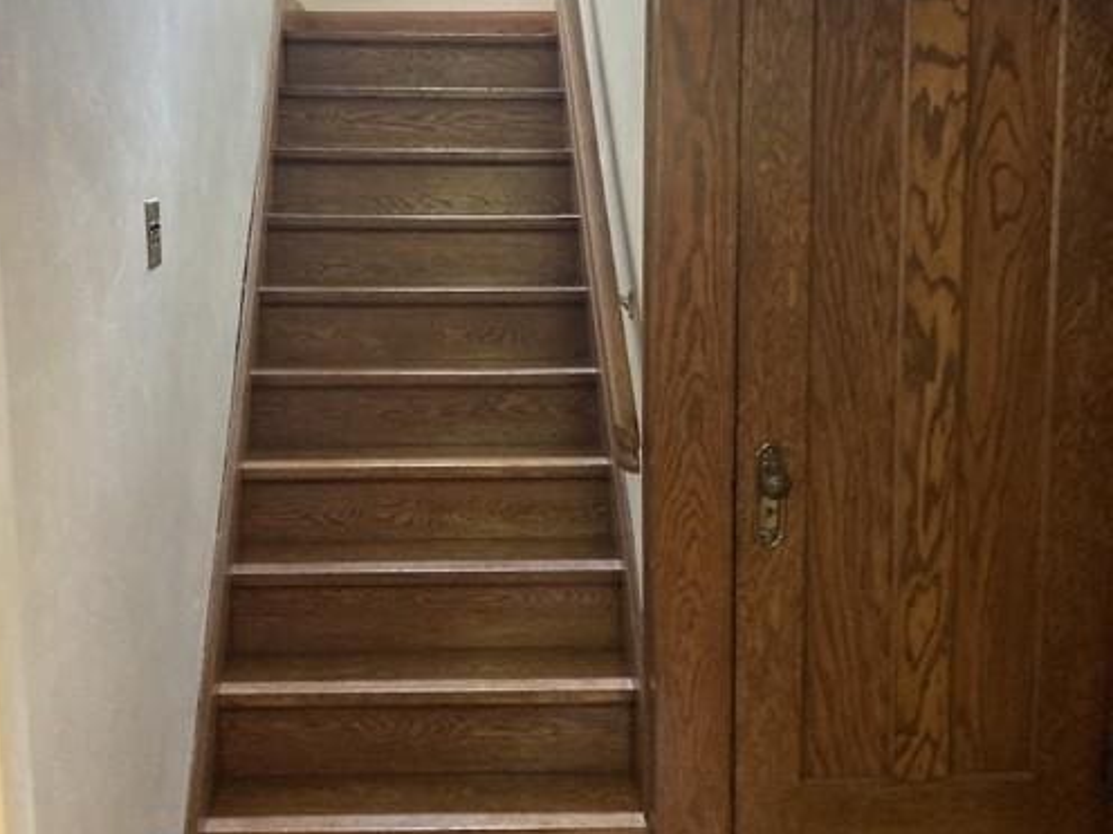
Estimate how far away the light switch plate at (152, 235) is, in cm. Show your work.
Edges: (151, 199), (155, 270)
Real size ~ 12.1 cm
Apparent size = sqrt((155 - 151)**2 + (270 - 199)**2) = 71 px
Focal length ~ 1180 px
Depth = focal length * real size / apparent size = 1180 * 12.1 / 71 = 201.1 cm
